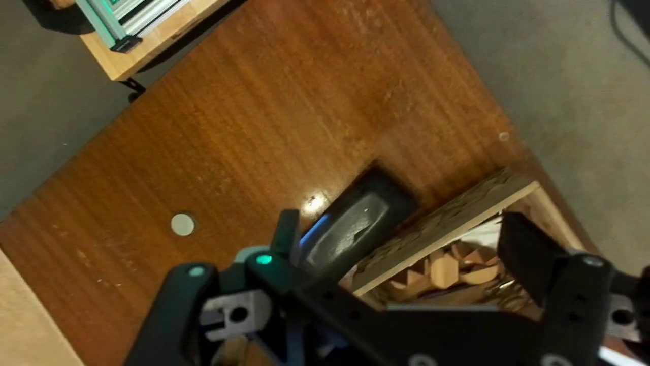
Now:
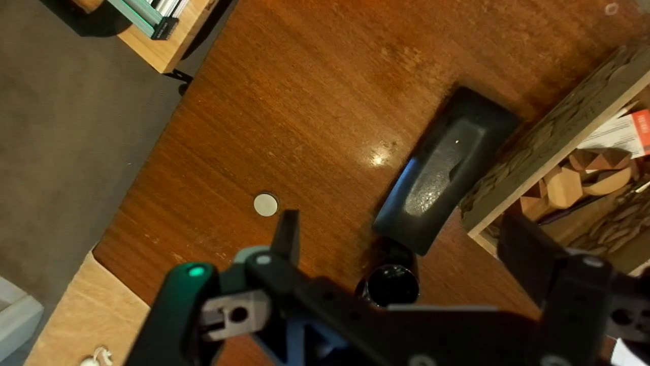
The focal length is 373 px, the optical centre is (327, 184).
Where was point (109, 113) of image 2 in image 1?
[59, 88]
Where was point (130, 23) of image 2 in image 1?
[94, 30]
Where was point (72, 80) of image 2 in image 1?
[29, 45]
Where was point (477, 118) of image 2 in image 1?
[386, 195]
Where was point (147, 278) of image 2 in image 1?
[42, 268]
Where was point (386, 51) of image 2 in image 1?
[322, 118]
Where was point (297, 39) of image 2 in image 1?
[248, 86]
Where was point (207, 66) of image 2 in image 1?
[160, 86]
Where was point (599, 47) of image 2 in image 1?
[490, 163]
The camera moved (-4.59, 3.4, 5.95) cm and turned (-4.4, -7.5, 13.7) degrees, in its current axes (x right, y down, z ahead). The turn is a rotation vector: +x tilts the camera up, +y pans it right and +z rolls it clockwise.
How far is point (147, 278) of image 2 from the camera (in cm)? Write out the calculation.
Match in image 1: (42, 268)
Lens distortion: small
Without the rotation = (42, 268) rotated by (4.4, 7.5, -13.7) degrees = (138, 286)
Shift in x = 138 - 147 = -9 px, too small to triangulate
Estimated depth ≈ 75.6 cm
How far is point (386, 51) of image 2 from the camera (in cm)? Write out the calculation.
Match in image 1: (322, 118)
Lens distortion: small
Without the rotation = (322, 118) rotated by (4.4, 7.5, -13.7) degrees = (352, 85)
Shift in x = 352 - 386 = -34 px
Pixels from centre = 352 - 327 = 25 px
Depth = (focal length · move right - pixels from centre · move ahead) / shift = (373 · (-4.59) - 25 · 5.95) / (-34) = (-1712.07 - 148.75) / (-34) = -1860.82 / (-34) = 54.7 cm
